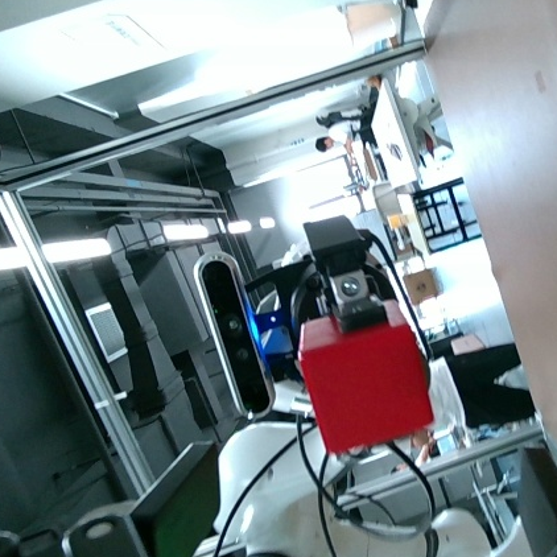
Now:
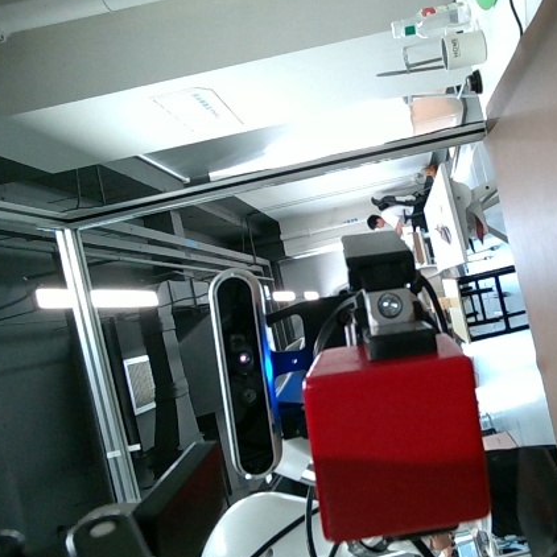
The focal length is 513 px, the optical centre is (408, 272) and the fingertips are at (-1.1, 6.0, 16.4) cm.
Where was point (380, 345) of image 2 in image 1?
[348, 322]
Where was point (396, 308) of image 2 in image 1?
[355, 288]
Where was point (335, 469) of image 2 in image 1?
[328, 411]
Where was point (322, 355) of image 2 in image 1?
[305, 329]
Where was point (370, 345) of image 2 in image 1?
[341, 322]
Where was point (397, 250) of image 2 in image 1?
[351, 239]
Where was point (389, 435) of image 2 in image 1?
[366, 384]
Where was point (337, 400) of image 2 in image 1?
[323, 366]
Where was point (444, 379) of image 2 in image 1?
[396, 343]
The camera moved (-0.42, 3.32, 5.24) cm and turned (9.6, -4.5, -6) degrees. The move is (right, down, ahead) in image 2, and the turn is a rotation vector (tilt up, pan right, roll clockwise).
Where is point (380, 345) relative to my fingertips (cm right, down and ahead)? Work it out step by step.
Match in image 1: (348, 322)
Lens distortion: small
Corrected for the turn = (348, 322) rotated by (-9.6, 4.5, 6) degrees = (378, 406)
Disparity in y = 406 − 345 = 61 px
Pixels from centre = 406 − 272 = 134 px
Depth = (focal length × move down − pixels from centre × move ahead) / disparity = (513 × 3.32 − 134 × 5.24) / 61 = (1703.16 − 702.16) / 61 = 1001 / 61 = 16.4 cm
Right of the camera = (x − centre x) × depth / focal length = (380 − 408) × 16.4 / 513 = -0.9 cm
Down from the camera = (y − centre y) × depth / focal length = (345 − 272) × 16.4 / 513 = 2.3 cm
From the fingertips = (right, down, depth) − fingertips = (-0.9, 2.3, 16.4) − (-1.1, 6.0, 16.4) = (0.2, -3.7, 0.0) cm
Between the fingers? no
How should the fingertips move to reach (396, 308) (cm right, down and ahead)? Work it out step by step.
Match in image 1: (355, 288)
Lens distortion: small
Corrected for the turn = (355, 288) rotated by (-9.6, 4.5, 6) degrees = (389, 371)
Disparity in y = 371 − 308 = 63 px
Pixels from centre = 371 − 272 = 99 px
Depth = (focal length × move down − pixels from centre × move ahead) / disparity = (513 × 3.32 − 99 × 5.24) / 63 = (1703.16 − 518.76) / 63 = 1184.4 / 63 = 18.8 cm
Right of the camera = (x − centre x) × depth / focal length = (396 − 408) × 18.8 / 513 = -0.4 cm
Down from the camera = (y − centre y) × depth / focal length = (308 − 272) × 18.8 / 513 = 1.3 cm
From the fingertips = (right, down, depth) − fingertips = (-0.4, 1.3, 18.8) − (-1.1, 6.0, 16.4) = (0.7, -4.7, 2.4) cm
Between the fingers? no
